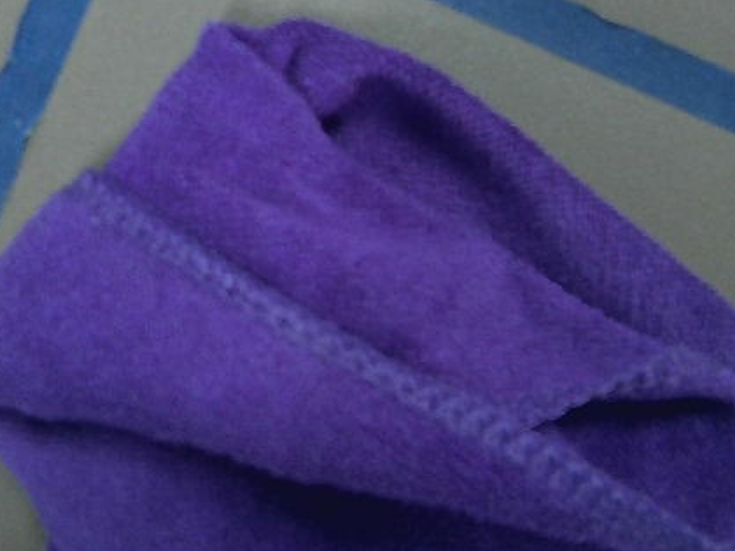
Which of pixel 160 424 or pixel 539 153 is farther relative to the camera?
pixel 539 153

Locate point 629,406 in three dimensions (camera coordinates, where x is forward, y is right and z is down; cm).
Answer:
(14.1, 4.5, 2.2)

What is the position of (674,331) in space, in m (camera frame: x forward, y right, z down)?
(0.142, 0.053, 0.010)

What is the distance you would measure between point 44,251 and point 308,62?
5.1 cm

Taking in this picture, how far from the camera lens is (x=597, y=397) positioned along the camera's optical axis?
126mm

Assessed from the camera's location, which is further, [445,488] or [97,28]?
[97,28]

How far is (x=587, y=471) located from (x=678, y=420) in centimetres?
3.1

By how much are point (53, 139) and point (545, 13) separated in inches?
3.60

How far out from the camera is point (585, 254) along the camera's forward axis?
13.9 cm

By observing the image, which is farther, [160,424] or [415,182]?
[415,182]

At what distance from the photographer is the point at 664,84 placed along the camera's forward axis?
149mm

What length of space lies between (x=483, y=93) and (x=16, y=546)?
0.119 m

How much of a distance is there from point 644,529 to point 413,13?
93 millimetres

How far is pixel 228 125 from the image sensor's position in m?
0.125

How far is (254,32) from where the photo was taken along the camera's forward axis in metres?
0.132

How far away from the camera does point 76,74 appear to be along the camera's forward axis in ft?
0.465

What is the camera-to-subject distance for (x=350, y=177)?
0.131 metres

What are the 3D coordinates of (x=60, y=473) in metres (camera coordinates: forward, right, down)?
(0.128, -0.048, 0.031)

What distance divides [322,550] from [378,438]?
34mm

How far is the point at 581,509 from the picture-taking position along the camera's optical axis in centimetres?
11.7

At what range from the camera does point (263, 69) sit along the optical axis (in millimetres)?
126
